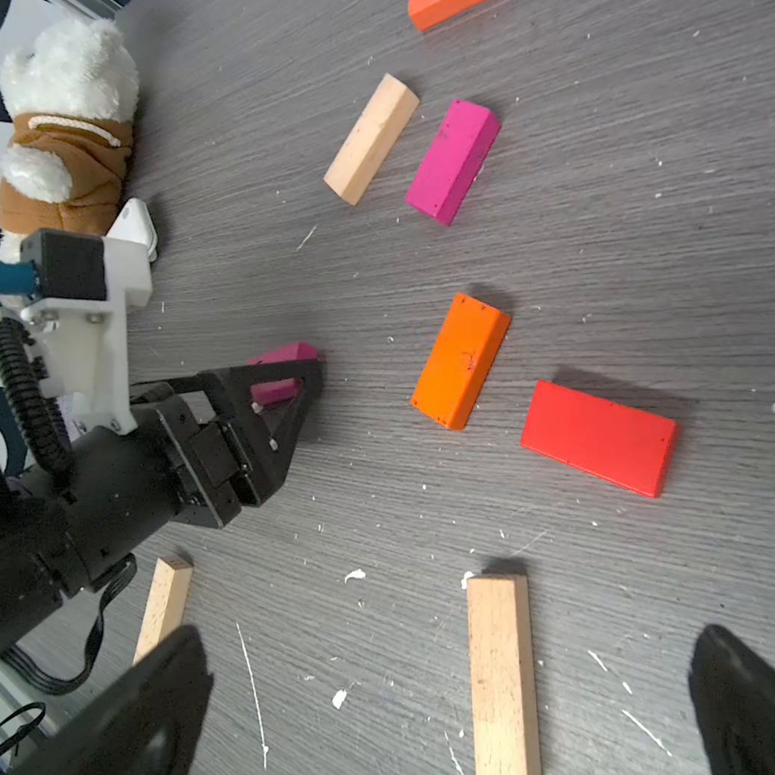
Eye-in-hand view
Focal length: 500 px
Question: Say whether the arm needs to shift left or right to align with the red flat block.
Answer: right

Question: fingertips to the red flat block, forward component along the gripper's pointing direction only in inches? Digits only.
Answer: 4.3

